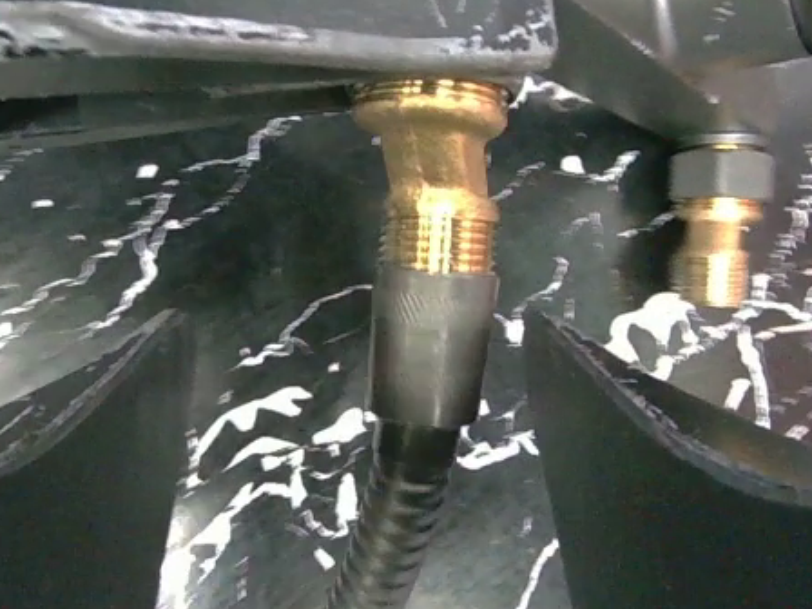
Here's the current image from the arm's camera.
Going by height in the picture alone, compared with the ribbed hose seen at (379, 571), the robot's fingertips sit higher.
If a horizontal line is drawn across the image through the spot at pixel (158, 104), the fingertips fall below it.
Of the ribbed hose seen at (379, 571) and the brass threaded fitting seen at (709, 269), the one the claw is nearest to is the ribbed hose.
